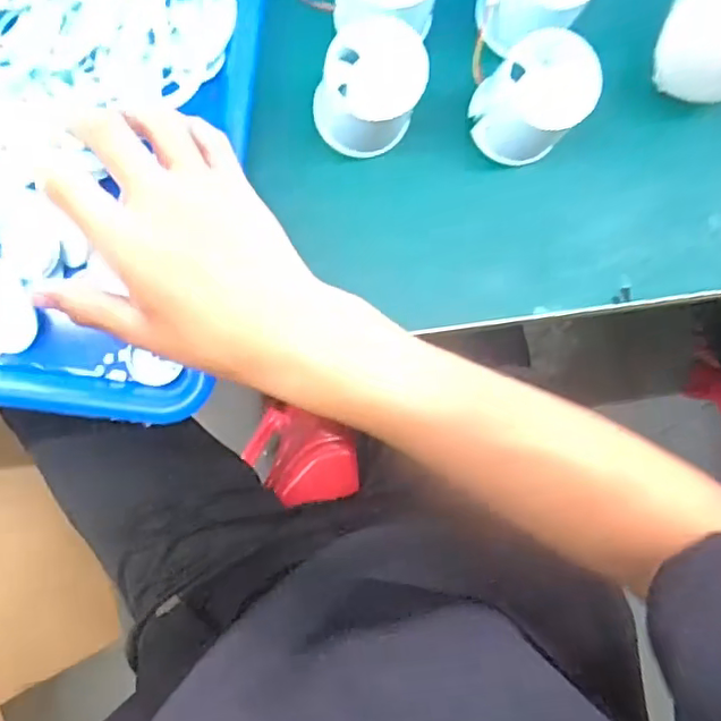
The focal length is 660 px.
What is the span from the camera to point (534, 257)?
41.9 centimetres

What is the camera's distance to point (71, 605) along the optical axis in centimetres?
67.2

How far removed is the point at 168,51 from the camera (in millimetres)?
364

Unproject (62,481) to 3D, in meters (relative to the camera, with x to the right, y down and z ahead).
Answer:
(-0.262, 0.106, 0.561)

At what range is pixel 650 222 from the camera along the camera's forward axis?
41.4 cm

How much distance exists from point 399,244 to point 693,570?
24.7 cm

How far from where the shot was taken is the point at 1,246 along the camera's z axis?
35.1 centimetres

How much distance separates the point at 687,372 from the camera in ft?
3.81

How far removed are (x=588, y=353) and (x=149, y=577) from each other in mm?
930

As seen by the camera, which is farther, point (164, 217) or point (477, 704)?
point (164, 217)

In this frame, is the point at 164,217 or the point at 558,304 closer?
the point at 164,217

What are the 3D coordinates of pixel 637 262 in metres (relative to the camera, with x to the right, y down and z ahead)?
(0.166, -0.058, 0.412)

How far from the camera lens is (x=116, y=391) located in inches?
14.01

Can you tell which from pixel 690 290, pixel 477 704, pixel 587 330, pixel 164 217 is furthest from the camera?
pixel 587 330

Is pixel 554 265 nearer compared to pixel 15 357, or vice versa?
pixel 15 357

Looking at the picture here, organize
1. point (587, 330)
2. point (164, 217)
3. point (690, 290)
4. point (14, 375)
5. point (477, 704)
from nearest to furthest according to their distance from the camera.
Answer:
point (477, 704)
point (164, 217)
point (14, 375)
point (690, 290)
point (587, 330)

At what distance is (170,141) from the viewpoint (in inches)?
12.14

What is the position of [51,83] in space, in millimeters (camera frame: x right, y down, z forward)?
(-163, -146, 348)

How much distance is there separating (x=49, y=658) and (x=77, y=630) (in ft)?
0.12

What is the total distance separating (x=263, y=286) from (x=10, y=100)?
0.18m

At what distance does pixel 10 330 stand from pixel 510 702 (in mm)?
306

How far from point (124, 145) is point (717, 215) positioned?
34.7 centimetres

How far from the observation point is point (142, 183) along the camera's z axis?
29.0 cm
